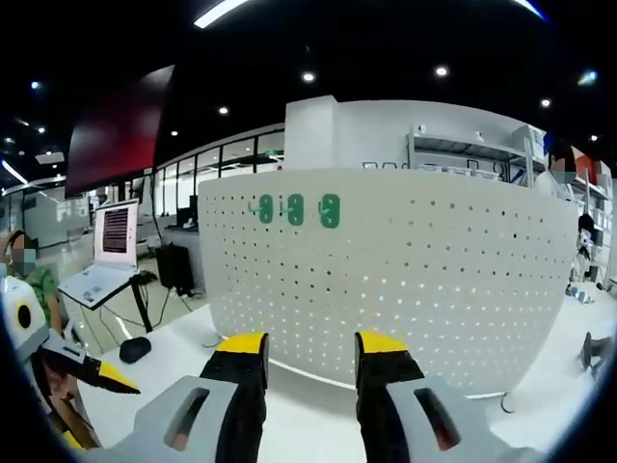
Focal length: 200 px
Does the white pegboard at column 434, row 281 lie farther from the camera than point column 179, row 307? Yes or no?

No.

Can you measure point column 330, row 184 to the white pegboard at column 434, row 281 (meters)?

0.18 meters.

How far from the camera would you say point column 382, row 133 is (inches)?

91 inches.

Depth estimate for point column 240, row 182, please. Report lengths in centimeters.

32 centimeters.

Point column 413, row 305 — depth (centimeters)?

24 centimeters.

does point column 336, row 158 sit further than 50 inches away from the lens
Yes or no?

Yes.

